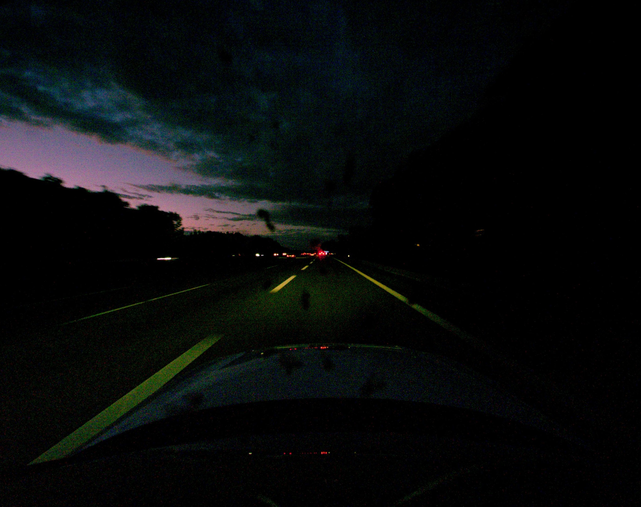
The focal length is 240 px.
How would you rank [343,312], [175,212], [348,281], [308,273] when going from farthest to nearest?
[175,212] → [308,273] → [348,281] → [343,312]

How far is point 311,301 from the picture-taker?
7.40 metres

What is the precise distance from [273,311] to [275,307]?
453 millimetres

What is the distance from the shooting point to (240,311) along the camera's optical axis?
634cm

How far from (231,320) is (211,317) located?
28.2 inches

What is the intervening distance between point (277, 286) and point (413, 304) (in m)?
6.29

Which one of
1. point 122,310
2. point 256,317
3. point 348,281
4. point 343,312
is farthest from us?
point 348,281

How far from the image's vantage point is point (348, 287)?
1041 centimetres

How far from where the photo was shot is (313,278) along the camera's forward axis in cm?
1391

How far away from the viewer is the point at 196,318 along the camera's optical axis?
5735mm

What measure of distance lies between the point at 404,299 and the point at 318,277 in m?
7.37

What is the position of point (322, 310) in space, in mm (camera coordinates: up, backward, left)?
(-1516, -6325, 56)

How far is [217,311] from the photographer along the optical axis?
21.0 ft

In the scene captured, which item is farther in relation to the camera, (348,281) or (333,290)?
(348,281)

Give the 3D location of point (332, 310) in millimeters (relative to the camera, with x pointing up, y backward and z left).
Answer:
(-1511, -6292, -189)

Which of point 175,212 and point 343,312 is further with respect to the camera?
point 175,212

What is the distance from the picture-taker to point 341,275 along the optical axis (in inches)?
616

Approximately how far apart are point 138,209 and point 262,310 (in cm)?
7196

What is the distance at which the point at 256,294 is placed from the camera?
888 cm

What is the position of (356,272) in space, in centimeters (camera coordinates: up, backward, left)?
(-149, -1762, -229)

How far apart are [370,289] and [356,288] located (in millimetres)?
589

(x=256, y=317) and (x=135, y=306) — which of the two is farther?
(x=135, y=306)

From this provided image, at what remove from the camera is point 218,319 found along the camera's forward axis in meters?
5.63
